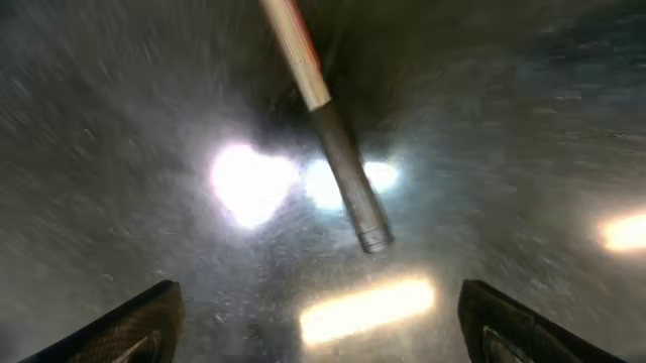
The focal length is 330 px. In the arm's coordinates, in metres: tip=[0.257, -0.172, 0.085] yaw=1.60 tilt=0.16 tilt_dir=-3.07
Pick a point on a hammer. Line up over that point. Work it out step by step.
Hammer: pixel (341, 182)
Where the gripper would land: (325, 194)
Gap right in the picture: about 0.008 m
Gap up in the picture: about 0.008 m
Picture right, in the arm's axes = (cos(yaw), sin(yaw)) = (cos(1.60), sin(1.60)) = (-0.029, 1.000)
Picture up, in the arm's axes = (-sin(yaw), cos(yaw)) = (-1.000, -0.029)
Move = gap right * picture right + gap up * picture up = 0.008 * (-0.029, 1.000) + 0.008 * (-1.000, -0.029) = (-0.008, 0.008) m
Goal = tip + move = (0.257, -0.172) + (-0.008, 0.008) = (0.249, -0.164) m
Length of the move = sqrt((-0.008)^2 + 0.008^2) = 0.011 m
Lined up before the move (within 0.02 m)? 0.011 < 0.02, so yes
